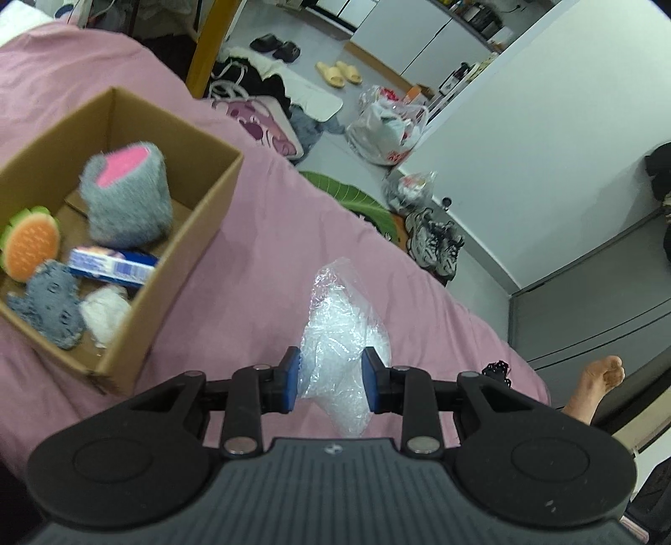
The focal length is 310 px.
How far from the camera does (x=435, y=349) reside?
357mm

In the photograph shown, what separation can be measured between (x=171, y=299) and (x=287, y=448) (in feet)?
0.60

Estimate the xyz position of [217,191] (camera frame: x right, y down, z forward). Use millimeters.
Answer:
(-78, -60, 195)

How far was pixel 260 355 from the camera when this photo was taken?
9.96 inches

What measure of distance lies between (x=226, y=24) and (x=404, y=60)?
5.520ft

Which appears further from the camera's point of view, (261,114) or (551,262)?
(551,262)

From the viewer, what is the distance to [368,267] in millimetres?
360

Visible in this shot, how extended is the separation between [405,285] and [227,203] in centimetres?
23.0

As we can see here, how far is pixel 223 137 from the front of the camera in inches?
12.92

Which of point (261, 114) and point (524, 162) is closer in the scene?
point (261, 114)

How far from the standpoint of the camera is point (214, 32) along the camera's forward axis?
61.3cm

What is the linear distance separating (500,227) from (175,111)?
1.35 m

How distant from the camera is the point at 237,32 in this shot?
130.3cm

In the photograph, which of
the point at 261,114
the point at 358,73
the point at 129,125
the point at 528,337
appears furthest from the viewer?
the point at 358,73

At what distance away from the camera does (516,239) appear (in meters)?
1.25

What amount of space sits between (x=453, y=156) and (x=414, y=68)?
122.0 cm

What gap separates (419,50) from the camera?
66.36 inches

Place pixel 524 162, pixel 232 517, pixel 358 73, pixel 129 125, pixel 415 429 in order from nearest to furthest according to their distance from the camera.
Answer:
pixel 232 517
pixel 415 429
pixel 129 125
pixel 524 162
pixel 358 73

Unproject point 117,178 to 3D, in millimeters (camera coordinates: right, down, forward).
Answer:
(-150, -71, 172)

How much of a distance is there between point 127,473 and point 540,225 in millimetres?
1492

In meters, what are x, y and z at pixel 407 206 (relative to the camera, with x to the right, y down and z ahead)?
(0.286, -0.283, 1.142)

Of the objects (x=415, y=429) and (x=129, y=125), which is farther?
(x=129, y=125)

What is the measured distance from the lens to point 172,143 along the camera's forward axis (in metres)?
0.22
